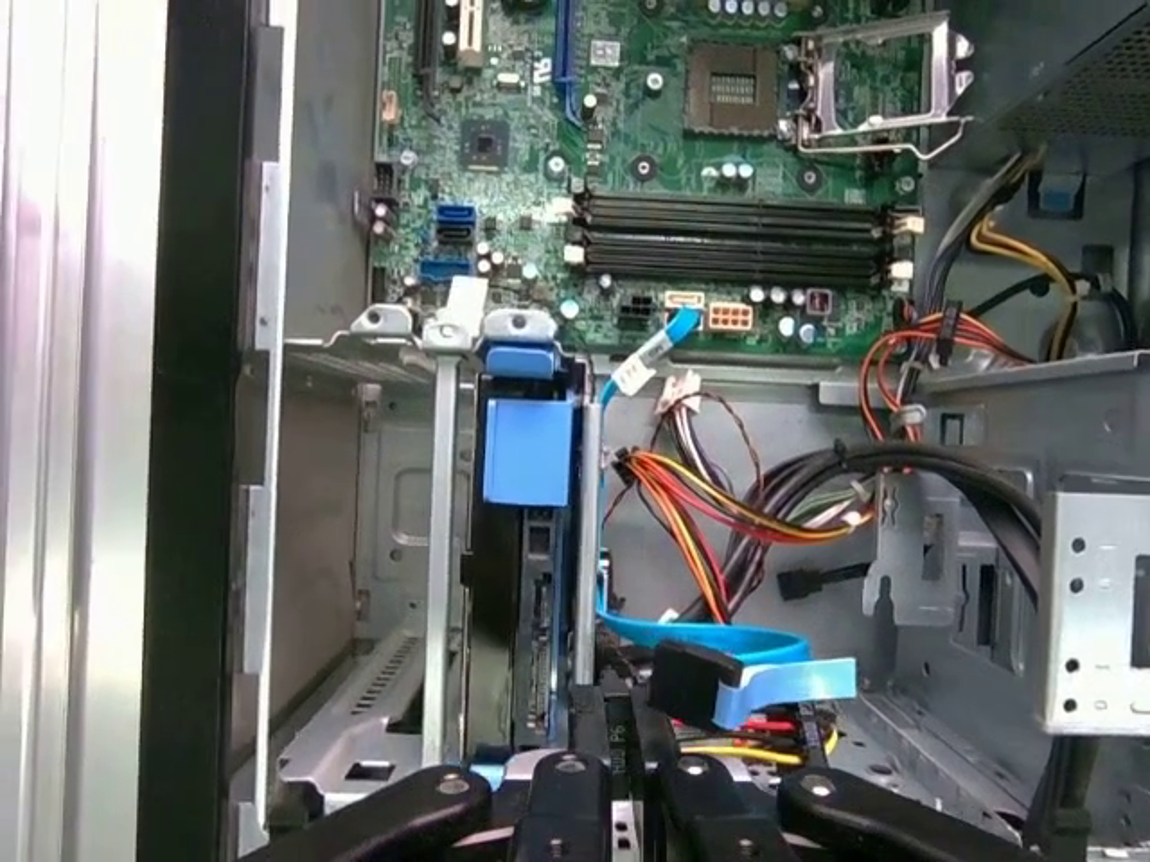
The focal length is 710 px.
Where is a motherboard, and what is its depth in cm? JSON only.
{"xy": [593, 157], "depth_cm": 32.2}
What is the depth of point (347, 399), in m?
0.308
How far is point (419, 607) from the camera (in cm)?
33.8
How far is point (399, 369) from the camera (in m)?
0.254
